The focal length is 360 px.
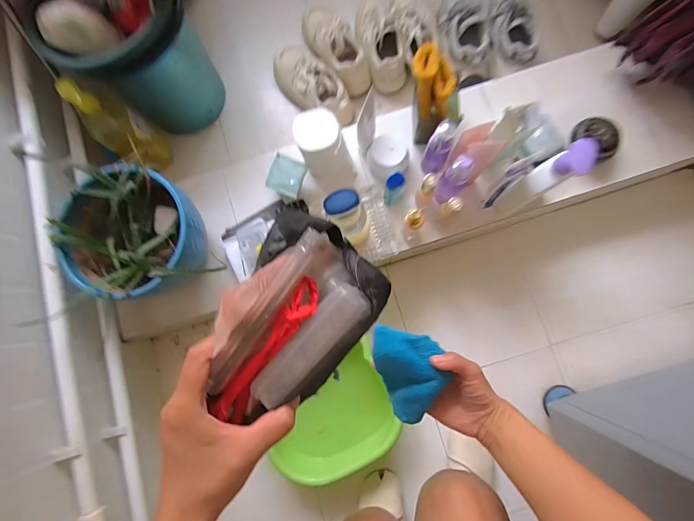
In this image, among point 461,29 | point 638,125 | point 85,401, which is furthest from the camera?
point 461,29

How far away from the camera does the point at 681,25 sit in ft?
1.956

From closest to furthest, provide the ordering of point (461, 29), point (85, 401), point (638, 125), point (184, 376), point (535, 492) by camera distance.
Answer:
1. point (184, 376)
2. point (535, 492)
3. point (85, 401)
4. point (638, 125)
5. point (461, 29)

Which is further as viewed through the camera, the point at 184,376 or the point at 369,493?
the point at 369,493

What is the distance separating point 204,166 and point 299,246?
0.683 m

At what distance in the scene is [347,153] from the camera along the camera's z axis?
715 millimetres

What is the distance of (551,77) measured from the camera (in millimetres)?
728

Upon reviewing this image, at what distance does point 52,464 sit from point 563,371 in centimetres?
90.9

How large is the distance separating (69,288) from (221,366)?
1.583ft

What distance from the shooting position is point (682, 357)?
75.0cm

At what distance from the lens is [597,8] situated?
2.850 ft

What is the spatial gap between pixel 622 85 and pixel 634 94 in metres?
0.038

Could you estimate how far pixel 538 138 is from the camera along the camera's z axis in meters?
0.660

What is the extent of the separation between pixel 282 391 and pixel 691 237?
0.930 m

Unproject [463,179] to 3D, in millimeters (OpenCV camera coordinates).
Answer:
(199, -138, 604)

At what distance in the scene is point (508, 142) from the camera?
587mm

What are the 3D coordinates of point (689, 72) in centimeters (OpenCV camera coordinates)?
(64.3, -35.4, 66.9)

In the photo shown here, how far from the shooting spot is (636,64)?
2.257 feet

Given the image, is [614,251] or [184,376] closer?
[184,376]

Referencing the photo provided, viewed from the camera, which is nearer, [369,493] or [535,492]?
[535,492]

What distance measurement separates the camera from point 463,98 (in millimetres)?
763

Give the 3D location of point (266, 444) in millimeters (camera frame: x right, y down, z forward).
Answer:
(-57, 131, 254)

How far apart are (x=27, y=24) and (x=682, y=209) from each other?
131.7cm
